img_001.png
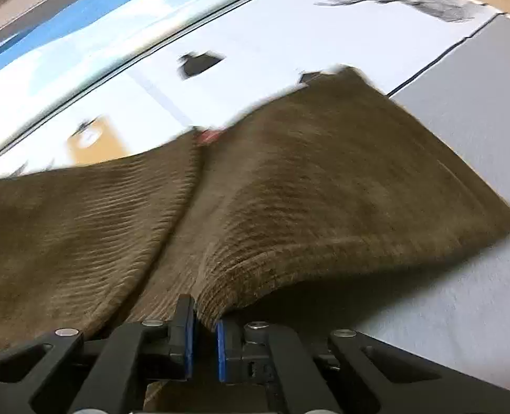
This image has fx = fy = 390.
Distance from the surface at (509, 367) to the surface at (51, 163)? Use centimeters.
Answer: around 51.5 cm
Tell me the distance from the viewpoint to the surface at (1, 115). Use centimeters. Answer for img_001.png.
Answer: around 58.1 cm
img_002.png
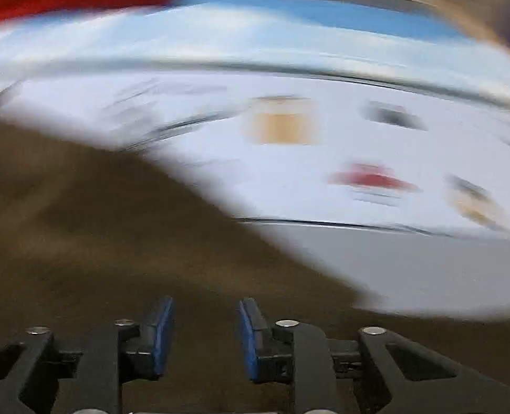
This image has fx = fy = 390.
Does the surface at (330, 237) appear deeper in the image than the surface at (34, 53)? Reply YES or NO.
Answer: NO
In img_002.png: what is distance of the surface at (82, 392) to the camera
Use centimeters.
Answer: around 6.1 cm
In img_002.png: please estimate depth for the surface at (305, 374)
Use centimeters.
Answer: around 7.4 cm
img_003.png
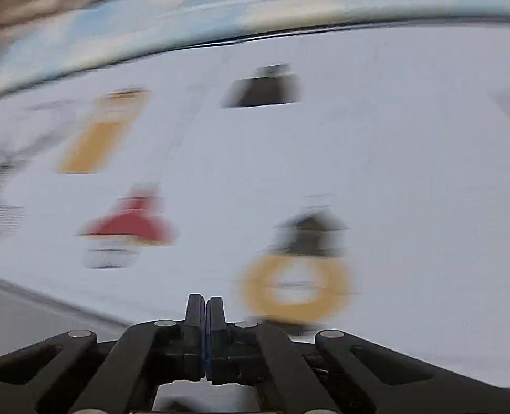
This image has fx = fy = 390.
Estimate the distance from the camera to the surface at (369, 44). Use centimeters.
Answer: around 34.8 cm
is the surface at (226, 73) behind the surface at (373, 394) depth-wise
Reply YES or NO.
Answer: YES
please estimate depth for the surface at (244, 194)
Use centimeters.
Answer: around 27.9 cm
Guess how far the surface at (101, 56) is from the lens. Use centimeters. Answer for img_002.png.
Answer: around 63.6 cm
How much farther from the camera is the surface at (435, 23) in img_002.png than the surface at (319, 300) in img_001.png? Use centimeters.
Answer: 74.7 cm
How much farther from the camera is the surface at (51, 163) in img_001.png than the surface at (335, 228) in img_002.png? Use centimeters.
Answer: 8.2 cm
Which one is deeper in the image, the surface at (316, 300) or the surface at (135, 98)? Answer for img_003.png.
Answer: the surface at (135, 98)
